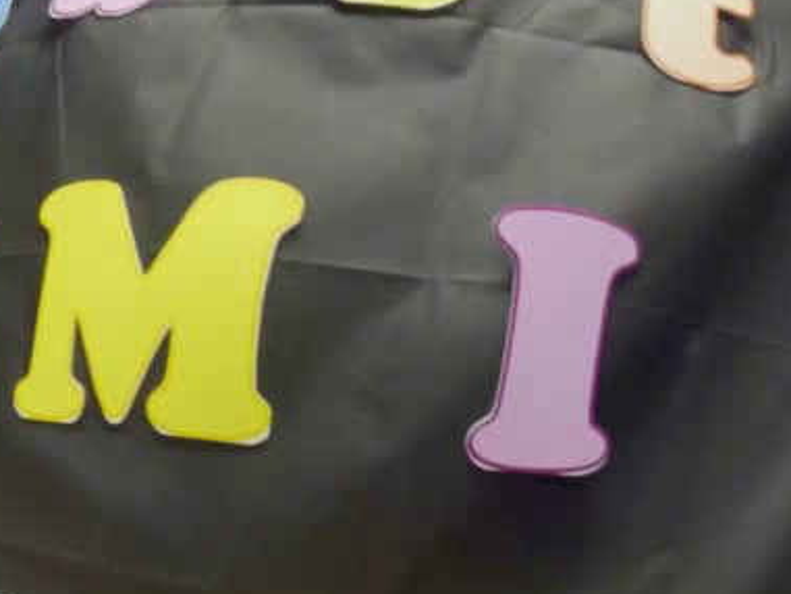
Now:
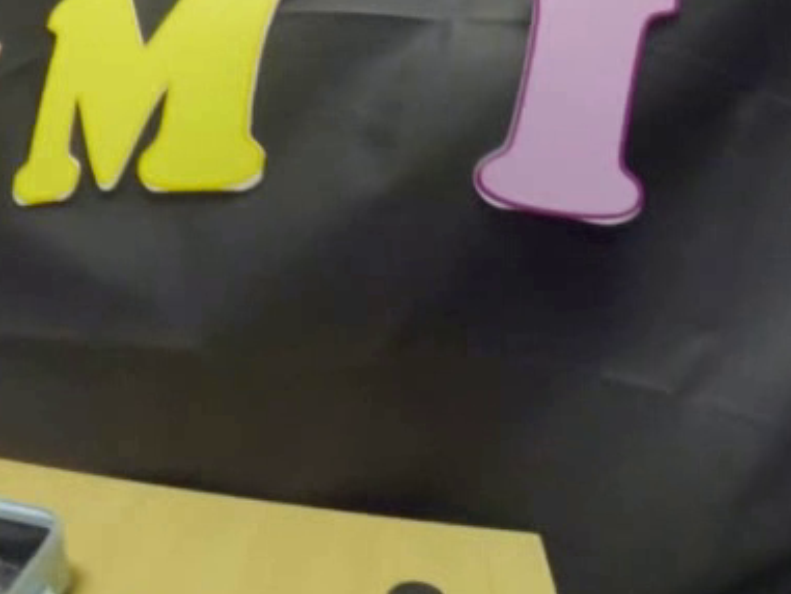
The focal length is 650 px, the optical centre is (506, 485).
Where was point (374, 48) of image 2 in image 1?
[368, 306]
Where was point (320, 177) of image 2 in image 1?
[323, 437]
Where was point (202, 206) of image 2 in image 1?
[211, 454]
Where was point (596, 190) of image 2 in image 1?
[571, 447]
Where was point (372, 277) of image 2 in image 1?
[374, 527]
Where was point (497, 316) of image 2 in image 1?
[485, 557]
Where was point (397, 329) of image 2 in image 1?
[397, 571]
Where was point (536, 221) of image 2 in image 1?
[519, 477]
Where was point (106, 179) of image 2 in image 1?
[113, 413]
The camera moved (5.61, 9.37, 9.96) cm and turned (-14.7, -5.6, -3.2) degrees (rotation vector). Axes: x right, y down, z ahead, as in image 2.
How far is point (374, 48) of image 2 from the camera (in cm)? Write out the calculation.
Match in image 1: (368, 306)
Lens distortion: too large to triangulate
Depth: about 47.0 cm
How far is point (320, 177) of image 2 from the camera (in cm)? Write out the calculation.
Match in image 1: (323, 437)
Lens distortion: too large to triangulate
Depth: about 52.8 cm
